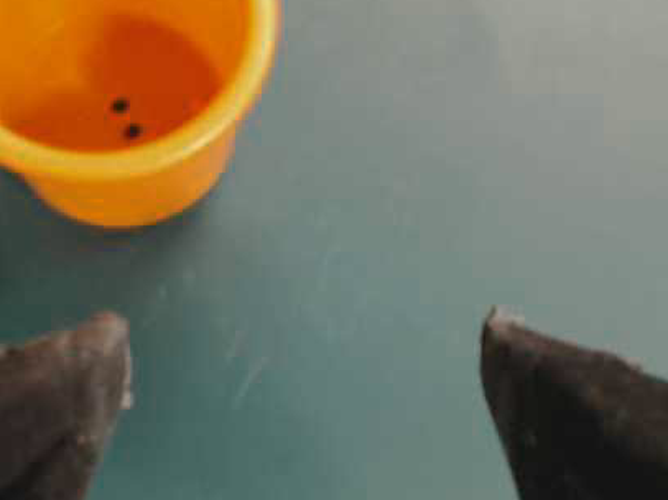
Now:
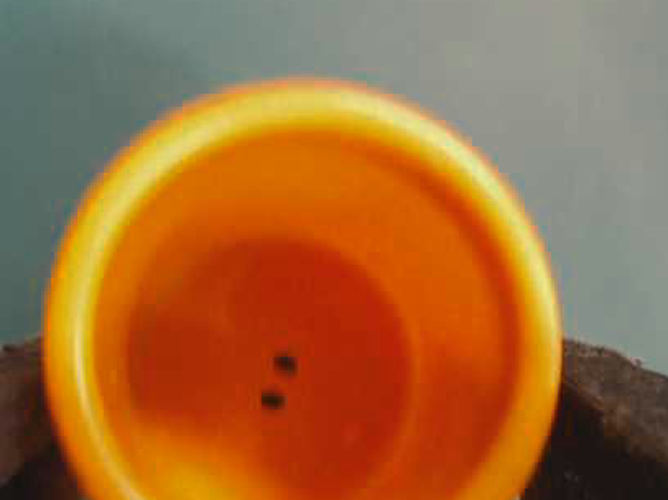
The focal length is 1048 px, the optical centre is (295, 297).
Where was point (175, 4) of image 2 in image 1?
out of view
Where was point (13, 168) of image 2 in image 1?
out of view
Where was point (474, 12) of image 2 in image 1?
out of view
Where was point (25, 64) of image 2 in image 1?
out of view
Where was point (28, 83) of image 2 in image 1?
out of view
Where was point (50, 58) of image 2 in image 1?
out of view
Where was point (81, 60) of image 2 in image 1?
out of view
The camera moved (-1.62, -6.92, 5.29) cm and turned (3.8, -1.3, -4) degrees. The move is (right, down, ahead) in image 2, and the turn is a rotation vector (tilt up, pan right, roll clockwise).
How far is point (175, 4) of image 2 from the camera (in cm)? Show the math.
Match in image 1: out of view, so can't triangulate
Depth by eye ≈ 16.8 cm
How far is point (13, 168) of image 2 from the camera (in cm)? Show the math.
Match in image 1: out of view, so can't triangulate
Depth by eye ≈ 16.2 cm
